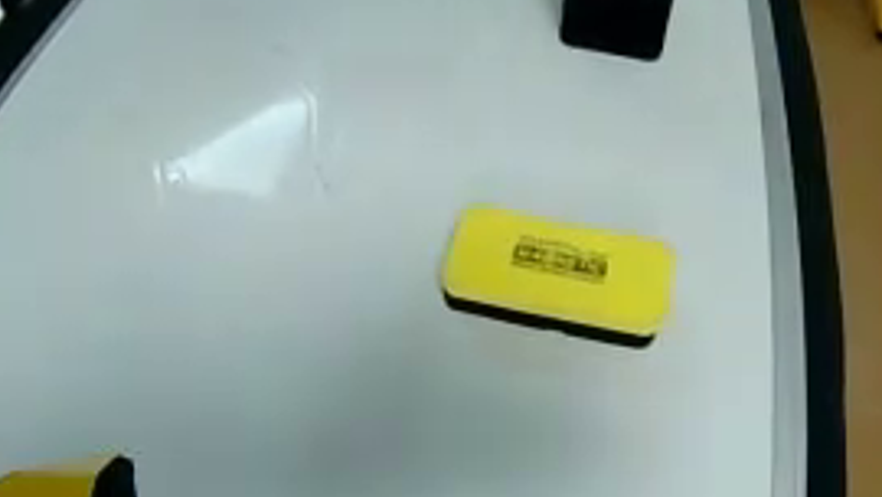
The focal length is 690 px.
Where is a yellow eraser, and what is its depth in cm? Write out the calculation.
Pixel: (524, 269)
Edge pixels: (449, 253), (666, 298)
Size in the image = sqrt((666 - 449)^2 + (298 - 253)^2) = 222 px
Real size ≈ 10.8 cm
Depth = focal length * real size / size in the image = 690 * 10.8 / 222 = 33.6 cm
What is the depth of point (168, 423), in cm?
29.5
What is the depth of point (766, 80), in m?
0.46
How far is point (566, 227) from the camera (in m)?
0.35
